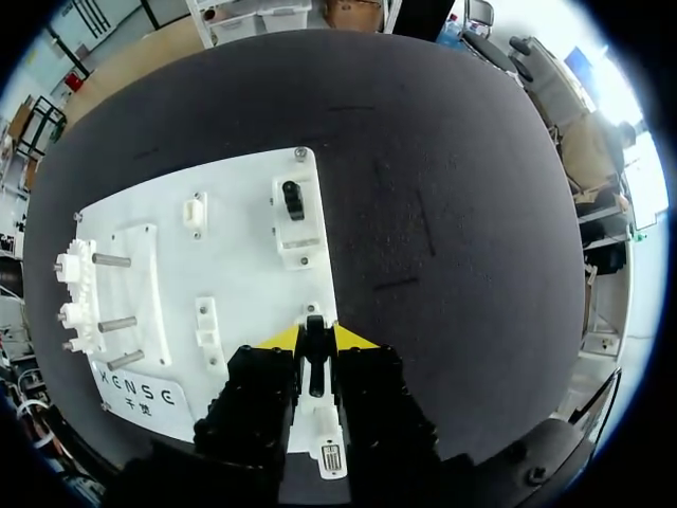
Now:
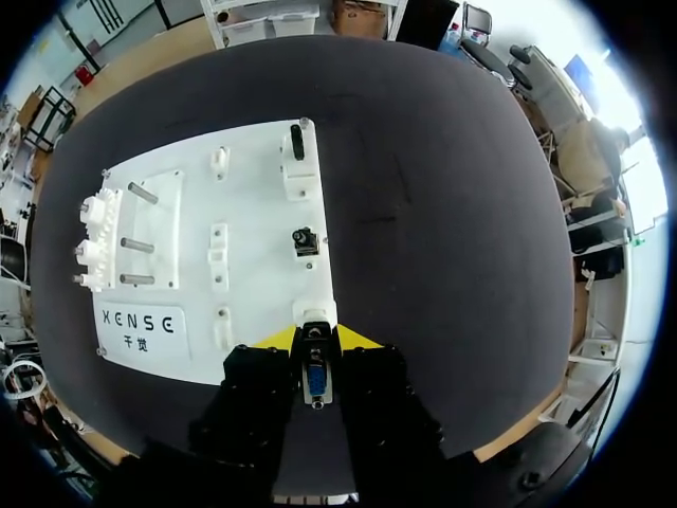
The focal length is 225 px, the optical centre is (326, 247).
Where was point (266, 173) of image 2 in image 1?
[254, 229]
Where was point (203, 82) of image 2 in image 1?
[177, 97]
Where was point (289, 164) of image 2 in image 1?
[283, 225]
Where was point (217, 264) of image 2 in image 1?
[209, 346]
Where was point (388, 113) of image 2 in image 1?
[406, 133]
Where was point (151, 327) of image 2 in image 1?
[151, 396]
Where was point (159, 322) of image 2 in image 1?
[157, 393]
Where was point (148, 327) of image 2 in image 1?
[148, 395]
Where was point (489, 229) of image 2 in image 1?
[514, 271]
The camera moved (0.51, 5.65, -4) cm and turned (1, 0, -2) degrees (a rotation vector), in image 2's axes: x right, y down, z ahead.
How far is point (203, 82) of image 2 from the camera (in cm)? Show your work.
Same point in image 1: (177, 97)
Lens distortion: too large to triangulate
Depth ≈ 22.0 cm
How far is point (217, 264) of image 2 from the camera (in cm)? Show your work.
Same point in image 1: (209, 346)
Lens distortion: too large to triangulate
Depth ≈ 17.5 cm
